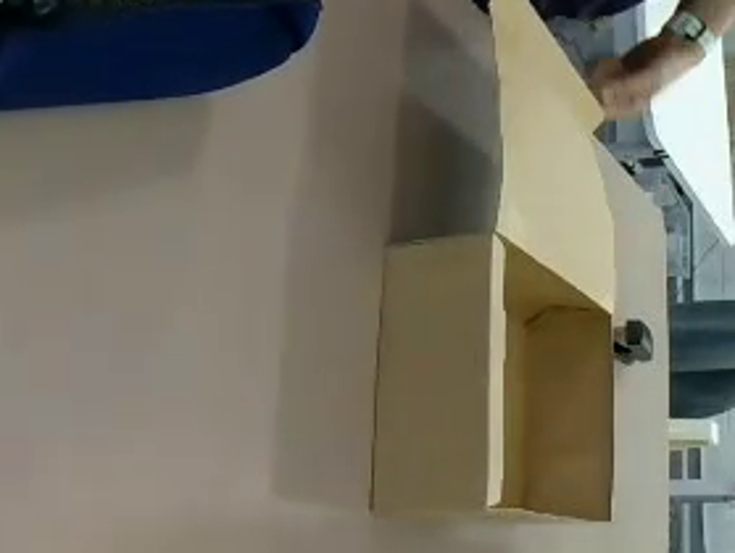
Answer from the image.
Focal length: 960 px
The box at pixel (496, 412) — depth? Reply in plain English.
From the viewpoint of this photo, the box at pixel (496, 412) is 587 millimetres away.

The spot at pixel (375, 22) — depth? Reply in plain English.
From the viewpoint of this photo, the spot at pixel (375, 22) is 677 millimetres away.

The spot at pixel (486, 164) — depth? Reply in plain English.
From the viewpoint of this photo, the spot at pixel (486, 164) is 809 millimetres away.

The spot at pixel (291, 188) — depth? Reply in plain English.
From the viewpoint of this photo, the spot at pixel (291, 188) is 575 millimetres away.

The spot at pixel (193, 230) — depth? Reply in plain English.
From the viewpoint of this photo, the spot at pixel (193, 230) is 500 millimetres away.

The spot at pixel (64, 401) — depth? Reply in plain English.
From the viewpoint of this photo, the spot at pixel (64, 401) is 414 millimetres away.

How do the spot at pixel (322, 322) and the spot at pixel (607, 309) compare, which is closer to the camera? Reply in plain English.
Comparing the spot at pixel (322, 322) and the spot at pixel (607, 309), the smaller distance from the camera belongs to the spot at pixel (322, 322).

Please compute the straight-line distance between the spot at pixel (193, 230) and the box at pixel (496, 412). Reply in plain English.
Going straight from the spot at pixel (193, 230) to the box at pixel (496, 412) covers 221 millimetres.

